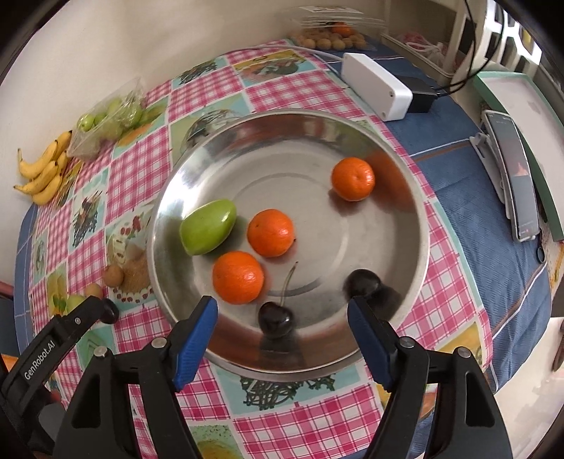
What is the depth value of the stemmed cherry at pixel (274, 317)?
I'd estimate 15 cm.
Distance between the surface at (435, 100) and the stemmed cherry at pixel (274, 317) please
Looks like 37 cm.
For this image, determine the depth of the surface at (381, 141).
The camera is 16 cm from the surface at (381, 141).
